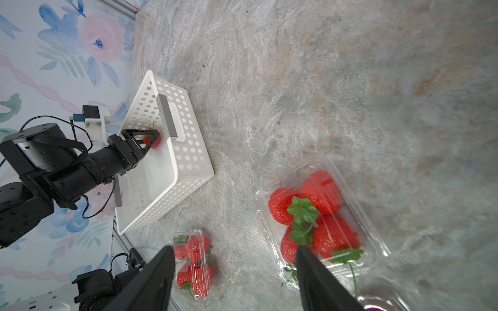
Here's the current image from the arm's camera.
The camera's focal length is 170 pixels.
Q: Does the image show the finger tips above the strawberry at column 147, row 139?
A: No
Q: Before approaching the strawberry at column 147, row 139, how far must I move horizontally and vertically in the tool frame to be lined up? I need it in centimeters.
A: Left: 22.7 cm, down: 7.1 cm
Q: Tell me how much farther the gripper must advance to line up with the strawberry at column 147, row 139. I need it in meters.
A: 0.339 m
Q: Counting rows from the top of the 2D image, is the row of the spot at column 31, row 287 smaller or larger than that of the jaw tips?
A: Larger
